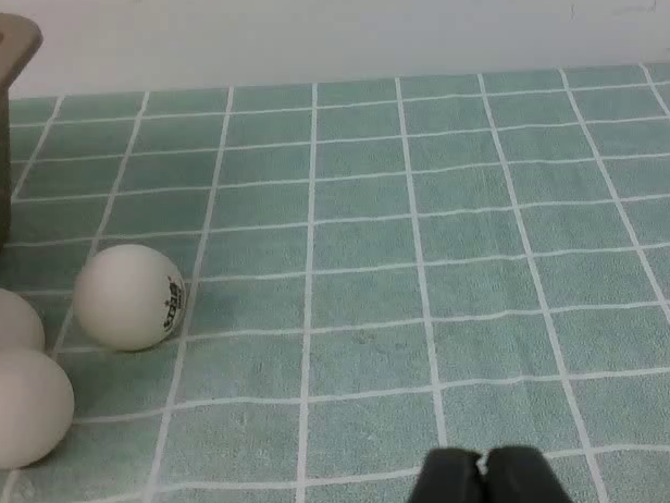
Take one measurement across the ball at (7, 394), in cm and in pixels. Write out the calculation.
Actual span: about 3.9 cm
Edge pixels: (7, 350), (7, 468)
Span in pixels = 468 - 350 = 118 px
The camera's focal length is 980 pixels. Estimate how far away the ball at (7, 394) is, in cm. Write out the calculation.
Depth = focal length * actual span / span in pixels = 980 * 3.9 / 118 = 32.4 cm
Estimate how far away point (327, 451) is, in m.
0.338
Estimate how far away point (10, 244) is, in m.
0.452
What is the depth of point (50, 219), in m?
0.469
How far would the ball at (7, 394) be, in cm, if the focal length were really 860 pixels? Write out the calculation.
Depth = focal length * actual span / span in pixels = 860 * 3.9 / 118 = 28.4 cm
